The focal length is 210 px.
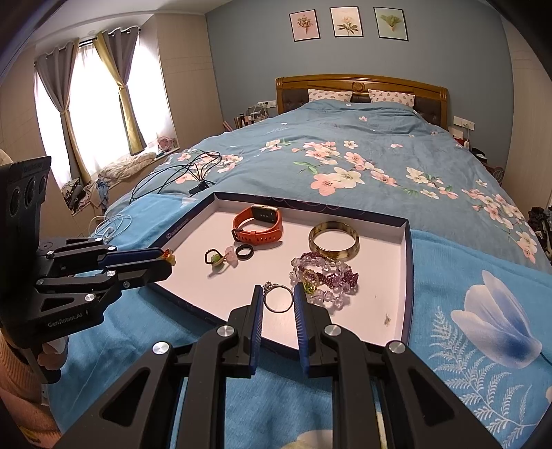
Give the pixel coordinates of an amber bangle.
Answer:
[334,240]

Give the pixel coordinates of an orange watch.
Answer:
(259, 225)

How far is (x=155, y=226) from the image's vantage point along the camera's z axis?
1.072ft

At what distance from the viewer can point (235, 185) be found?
54.8 cm

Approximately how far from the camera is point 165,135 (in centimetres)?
212.9

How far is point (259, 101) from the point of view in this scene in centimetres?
218.6

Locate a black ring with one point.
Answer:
[244,251]

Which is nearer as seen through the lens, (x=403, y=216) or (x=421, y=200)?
(x=403, y=216)

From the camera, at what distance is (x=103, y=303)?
0.09m

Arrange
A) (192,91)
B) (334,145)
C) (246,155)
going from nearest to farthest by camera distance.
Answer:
(334,145) < (246,155) < (192,91)

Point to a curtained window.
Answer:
[86, 90]

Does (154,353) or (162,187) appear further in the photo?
(162,187)

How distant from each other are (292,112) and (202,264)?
1.76m

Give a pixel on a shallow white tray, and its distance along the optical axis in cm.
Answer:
[386, 301], 18.1 cm

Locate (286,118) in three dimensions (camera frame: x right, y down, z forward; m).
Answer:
(0.070, -0.936, 1.452)

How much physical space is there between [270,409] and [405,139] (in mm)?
1278

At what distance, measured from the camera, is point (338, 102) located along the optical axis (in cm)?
156.3

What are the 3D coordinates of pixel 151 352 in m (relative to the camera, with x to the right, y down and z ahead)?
(-0.047, 0.042, 0.061)

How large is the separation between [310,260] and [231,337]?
15.7cm

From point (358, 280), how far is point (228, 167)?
30.26 inches

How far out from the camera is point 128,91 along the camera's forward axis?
58.75 inches

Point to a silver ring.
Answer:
(278, 297)

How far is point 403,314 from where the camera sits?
6.01 inches
